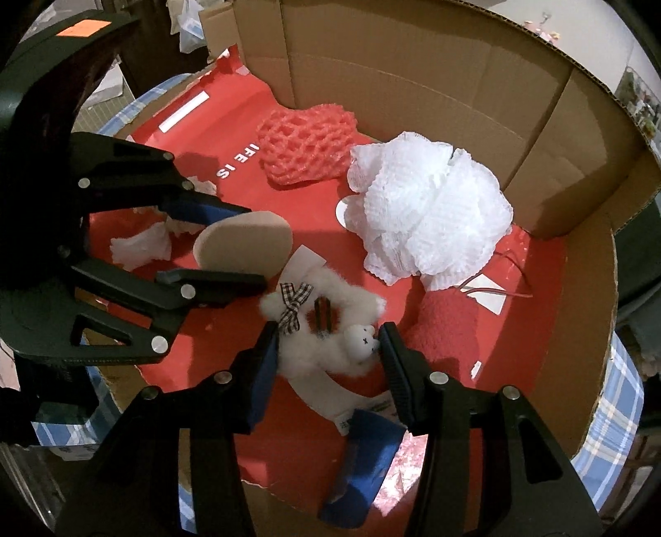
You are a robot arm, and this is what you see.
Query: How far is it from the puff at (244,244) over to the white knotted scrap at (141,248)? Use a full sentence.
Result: Measured in 3D, the distance from the puff at (244,244) to the white knotted scrap at (141,248) is 9 cm.
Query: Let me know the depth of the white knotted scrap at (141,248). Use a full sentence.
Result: In camera coordinates, the white knotted scrap at (141,248) has a depth of 15 cm.
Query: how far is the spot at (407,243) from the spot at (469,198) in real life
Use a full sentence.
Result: The actual distance between the spot at (469,198) and the spot at (407,243) is close to 4 cm.
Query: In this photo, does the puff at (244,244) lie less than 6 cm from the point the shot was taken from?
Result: No
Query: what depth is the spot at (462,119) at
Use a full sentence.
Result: The picture puts the spot at (462,119) at a depth of 14 cm.
